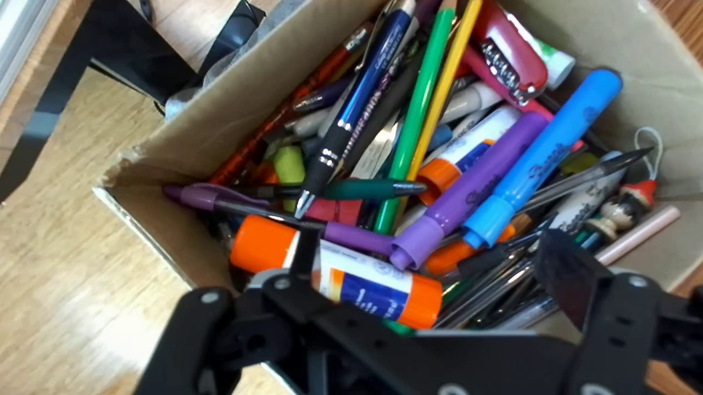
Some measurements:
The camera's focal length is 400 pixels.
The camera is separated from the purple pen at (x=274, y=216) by 20.8 cm.
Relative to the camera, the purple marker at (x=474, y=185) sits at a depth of 20.7 cm.
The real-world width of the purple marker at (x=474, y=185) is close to 1.7 cm.
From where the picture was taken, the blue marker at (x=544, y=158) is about 20.7 cm away.
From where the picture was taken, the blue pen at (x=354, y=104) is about 20.6 cm away.
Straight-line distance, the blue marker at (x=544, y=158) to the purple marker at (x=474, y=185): 3.8 cm.
